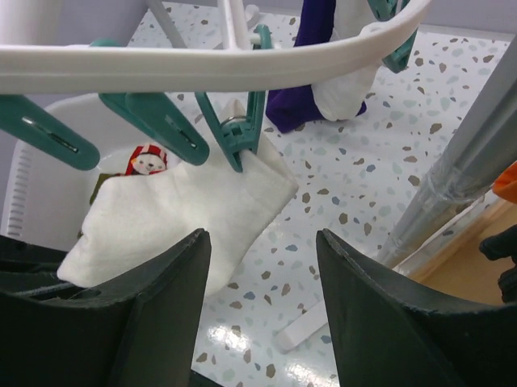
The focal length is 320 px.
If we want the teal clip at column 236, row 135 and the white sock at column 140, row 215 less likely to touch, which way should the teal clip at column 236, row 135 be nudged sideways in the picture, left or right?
right
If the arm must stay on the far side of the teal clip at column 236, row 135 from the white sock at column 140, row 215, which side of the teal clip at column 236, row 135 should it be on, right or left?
right
